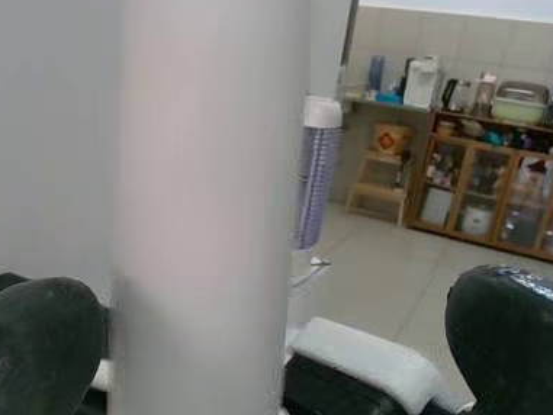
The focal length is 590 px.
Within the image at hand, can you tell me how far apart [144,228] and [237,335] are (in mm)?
23

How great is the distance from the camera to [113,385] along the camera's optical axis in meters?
0.099

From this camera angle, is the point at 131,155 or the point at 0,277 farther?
the point at 0,277

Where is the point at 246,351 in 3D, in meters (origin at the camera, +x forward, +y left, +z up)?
(0.094, 0.005, -0.024)

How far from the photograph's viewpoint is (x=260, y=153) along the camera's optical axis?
0.092 metres

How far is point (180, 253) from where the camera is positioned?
9.1cm

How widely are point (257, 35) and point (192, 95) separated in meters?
0.013

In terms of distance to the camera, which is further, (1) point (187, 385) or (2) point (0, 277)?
(2) point (0, 277)

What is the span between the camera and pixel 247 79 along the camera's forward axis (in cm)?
8.9

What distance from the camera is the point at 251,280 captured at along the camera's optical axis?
3.69 inches

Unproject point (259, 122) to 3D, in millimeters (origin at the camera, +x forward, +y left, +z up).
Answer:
(91, 3, 13)

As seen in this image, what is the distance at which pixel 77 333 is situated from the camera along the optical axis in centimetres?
8.0

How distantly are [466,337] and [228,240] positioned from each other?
0.137 ft

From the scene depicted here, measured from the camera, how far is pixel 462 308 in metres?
0.100

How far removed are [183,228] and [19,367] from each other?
3.4 cm

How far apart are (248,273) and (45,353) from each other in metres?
0.034

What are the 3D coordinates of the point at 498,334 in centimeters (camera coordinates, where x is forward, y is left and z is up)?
(9.0, -3.3, -1.9)

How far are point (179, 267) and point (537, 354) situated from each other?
5.2cm

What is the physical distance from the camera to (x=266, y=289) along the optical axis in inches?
3.77

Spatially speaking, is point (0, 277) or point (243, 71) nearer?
point (243, 71)

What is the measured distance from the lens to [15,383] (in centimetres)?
6.3
